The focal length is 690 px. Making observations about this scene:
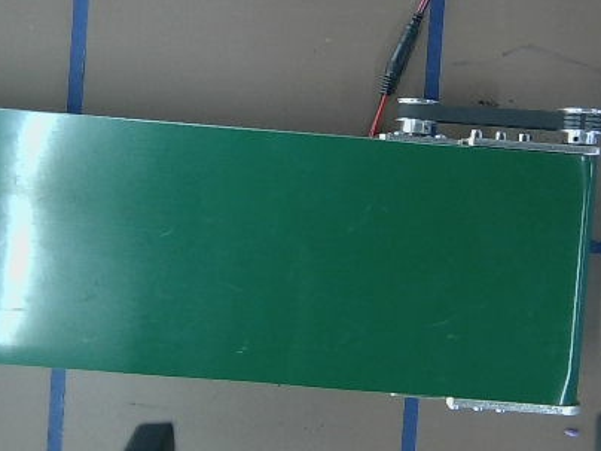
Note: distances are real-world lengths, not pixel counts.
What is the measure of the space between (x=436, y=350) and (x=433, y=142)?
12.5cm

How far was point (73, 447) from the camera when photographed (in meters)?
0.495

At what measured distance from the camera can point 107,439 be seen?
49.4cm

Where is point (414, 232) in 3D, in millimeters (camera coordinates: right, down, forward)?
(68, 4, 409)

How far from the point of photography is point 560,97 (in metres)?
0.463

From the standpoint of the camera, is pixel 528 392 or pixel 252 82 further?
pixel 252 82

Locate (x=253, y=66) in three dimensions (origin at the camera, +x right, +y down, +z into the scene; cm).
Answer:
(-3.2, -10.9, 46.7)

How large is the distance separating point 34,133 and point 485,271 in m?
0.279

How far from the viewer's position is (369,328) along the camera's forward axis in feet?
1.361

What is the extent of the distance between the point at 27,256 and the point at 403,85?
0.264m

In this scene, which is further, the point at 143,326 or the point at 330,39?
the point at 330,39

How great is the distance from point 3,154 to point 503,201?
29.7cm

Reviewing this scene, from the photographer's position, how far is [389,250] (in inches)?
16.15

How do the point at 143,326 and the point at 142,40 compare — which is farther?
the point at 142,40

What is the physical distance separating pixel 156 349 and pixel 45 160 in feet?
0.426

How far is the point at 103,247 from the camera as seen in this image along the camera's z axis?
0.417m

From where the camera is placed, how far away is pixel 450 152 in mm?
402

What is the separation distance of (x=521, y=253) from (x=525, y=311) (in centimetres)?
3.5

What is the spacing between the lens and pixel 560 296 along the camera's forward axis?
41.0 centimetres

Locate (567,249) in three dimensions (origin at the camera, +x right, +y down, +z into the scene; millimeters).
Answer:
(160, 14, 407)

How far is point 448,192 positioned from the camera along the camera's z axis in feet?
1.329
